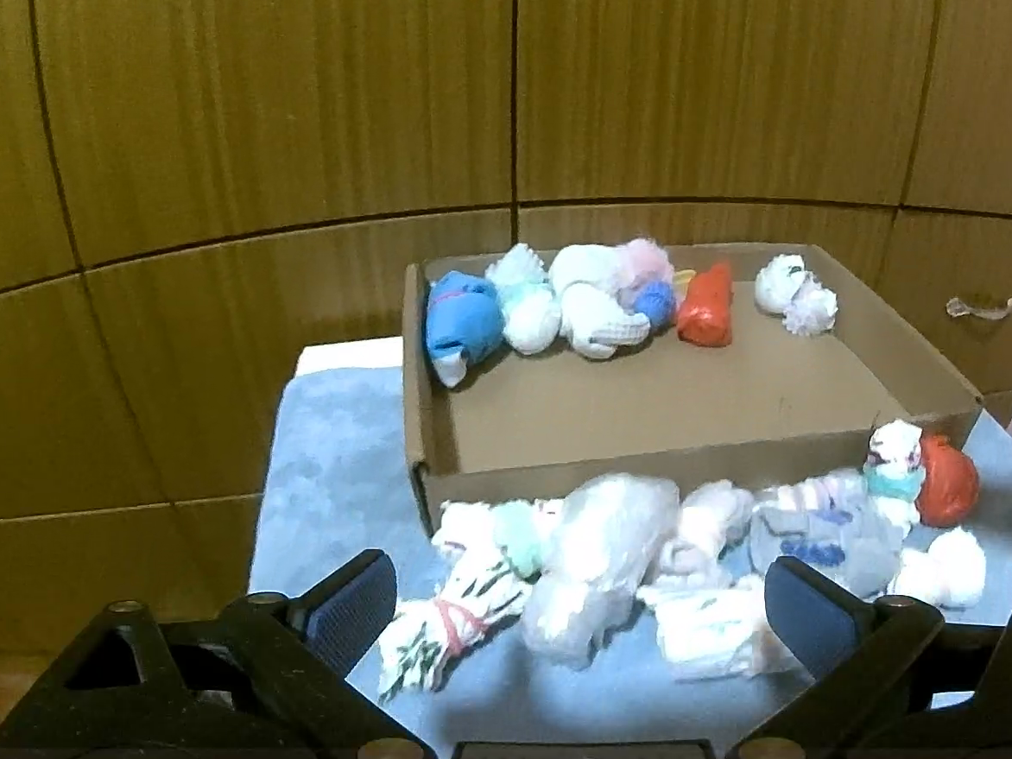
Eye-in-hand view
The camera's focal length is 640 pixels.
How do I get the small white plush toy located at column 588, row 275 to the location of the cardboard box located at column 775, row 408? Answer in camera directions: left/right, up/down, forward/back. 4.7 inches to the right, 3.5 inches down, 1.3 inches back
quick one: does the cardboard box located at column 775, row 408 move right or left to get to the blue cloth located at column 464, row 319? Left
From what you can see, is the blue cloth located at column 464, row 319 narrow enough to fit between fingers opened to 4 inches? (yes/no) Yes
